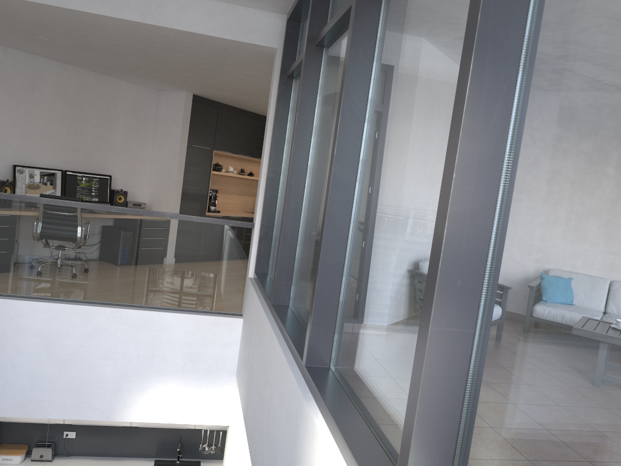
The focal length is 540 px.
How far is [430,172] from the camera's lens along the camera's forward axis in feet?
5.65

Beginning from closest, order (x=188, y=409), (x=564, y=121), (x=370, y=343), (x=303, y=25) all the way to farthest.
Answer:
(x=564, y=121), (x=370, y=343), (x=303, y=25), (x=188, y=409)

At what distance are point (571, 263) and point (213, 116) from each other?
829cm

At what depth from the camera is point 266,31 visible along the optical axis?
189 inches

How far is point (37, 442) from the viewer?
710 centimetres

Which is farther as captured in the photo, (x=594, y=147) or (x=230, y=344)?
(x=230, y=344)

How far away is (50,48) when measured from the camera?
20.7 ft

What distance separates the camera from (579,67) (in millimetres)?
1081

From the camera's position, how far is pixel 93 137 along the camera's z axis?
774cm

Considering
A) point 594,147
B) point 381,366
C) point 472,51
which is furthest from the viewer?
point 381,366

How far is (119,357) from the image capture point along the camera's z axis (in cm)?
487

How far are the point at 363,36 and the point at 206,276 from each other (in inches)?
124

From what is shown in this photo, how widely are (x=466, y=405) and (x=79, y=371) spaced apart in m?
4.32

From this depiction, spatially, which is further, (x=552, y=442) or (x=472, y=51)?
(x=472, y=51)

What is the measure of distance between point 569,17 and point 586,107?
0.22m

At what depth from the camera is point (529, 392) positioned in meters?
1.12

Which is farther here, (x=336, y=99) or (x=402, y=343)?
(x=336, y=99)

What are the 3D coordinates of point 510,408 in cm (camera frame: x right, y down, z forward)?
(44, 38, 117)

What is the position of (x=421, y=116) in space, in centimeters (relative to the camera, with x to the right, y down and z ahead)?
(38, -40, 185)

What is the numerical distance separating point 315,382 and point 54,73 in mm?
6475

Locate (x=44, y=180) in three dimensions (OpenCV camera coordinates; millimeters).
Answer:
(-3506, -692, 7091)

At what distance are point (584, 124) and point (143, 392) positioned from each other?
472cm

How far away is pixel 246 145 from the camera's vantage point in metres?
9.61
